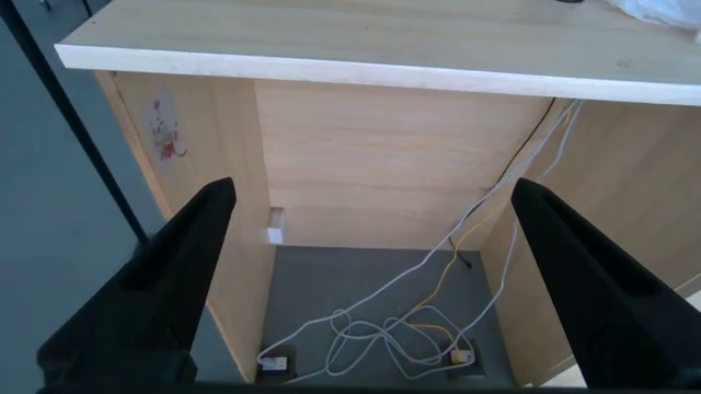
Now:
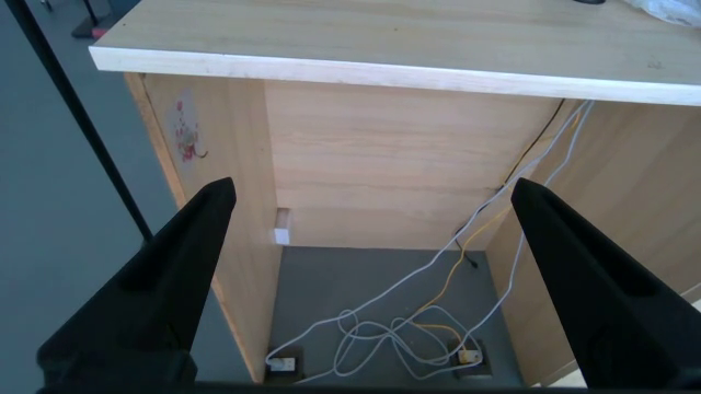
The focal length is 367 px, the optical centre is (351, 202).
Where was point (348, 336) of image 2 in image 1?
[341, 336]
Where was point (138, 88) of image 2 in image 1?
[109, 86]
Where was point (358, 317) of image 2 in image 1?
[351, 317]
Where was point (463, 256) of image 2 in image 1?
[457, 256]
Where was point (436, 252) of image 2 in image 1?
[428, 251]
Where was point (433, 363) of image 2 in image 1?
[425, 363]
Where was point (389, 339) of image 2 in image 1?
[381, 339]
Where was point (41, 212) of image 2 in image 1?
[35, 212]
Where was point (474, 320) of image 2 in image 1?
[467, 319]
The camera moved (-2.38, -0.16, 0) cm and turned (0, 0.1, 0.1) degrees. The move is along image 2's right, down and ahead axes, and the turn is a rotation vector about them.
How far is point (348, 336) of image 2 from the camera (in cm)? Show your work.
Same point in image 1: (341, 336)
Lens distortion: small
Without the rotation = (341, 336) rotated by (0, -0.1, -0.1) degrees = (341, 336)
Disparity in x = 341 - 348 = -7 px, too small to triangulate
Depth ≈ 110.5 cm
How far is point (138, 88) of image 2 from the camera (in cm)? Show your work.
Same point in image 1: (109, 86)
Lens distortion: small
Without the rotation = (109, 86) rotated by (0, -0.1, -0.1) degrees = (108, 86)
Disparity in x = 108 - 138 = -30 px
Pixels from centre = 108 - 351 = -243 px
Depth = (focal length · move right - pixels from centre · move ahead) / disparity = (367 · (-2.38) - (-243) · 0) / (-30) = (-873.46 - 0) / (-30) = -873.46 / (-30) = 29.1 cm
